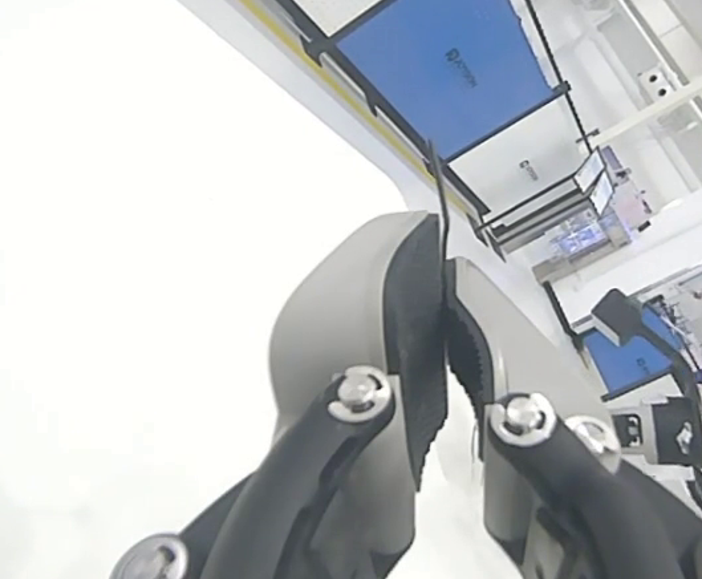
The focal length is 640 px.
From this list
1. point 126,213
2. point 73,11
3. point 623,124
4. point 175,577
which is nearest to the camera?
point 175,577

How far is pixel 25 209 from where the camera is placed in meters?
0.295

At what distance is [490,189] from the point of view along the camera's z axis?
3900mm

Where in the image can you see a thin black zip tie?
(437, 189)

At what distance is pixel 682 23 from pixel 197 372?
5.815 meters

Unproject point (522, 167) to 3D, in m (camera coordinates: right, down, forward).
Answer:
(1.120, -0.789, 3.733)

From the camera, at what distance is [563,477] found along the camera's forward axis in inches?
3.17

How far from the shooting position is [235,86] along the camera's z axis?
21.54 inches

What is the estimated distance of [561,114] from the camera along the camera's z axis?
131.64 inches

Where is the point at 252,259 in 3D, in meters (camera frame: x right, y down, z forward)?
(-0.067, -0.022, 0.440)

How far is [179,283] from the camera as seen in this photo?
14.18 inches

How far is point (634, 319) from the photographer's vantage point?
467mm

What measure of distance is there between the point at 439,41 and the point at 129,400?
2905 millimetres

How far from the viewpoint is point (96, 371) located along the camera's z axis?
285mm

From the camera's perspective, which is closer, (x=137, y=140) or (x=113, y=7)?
(x=137, y=140)

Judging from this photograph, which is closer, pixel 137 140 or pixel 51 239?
pixel 51 239

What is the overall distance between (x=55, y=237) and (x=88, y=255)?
1.7 cm

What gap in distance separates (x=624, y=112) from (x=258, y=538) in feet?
17.566
